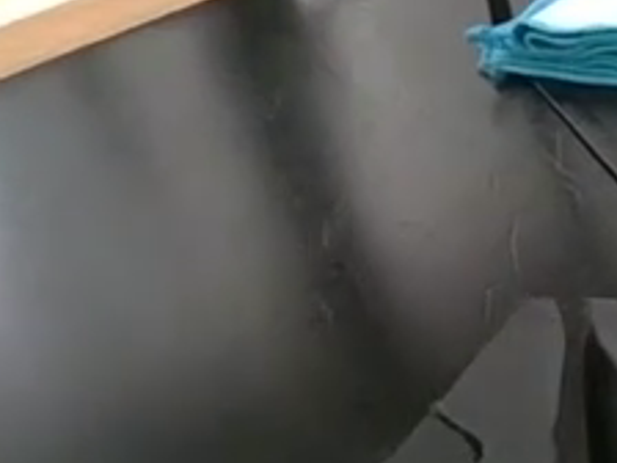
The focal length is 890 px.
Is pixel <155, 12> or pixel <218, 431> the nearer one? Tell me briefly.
That's pixel <155, 12>.
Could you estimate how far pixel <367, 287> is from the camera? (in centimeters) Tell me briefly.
Approximately 33.3 cm.
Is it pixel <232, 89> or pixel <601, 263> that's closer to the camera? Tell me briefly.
Looks like pixel <601, 263>.
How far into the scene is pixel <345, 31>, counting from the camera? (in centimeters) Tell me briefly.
Around 52.7 cm.
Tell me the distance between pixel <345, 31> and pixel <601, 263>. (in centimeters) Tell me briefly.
About 28.0 cm, straight-line.
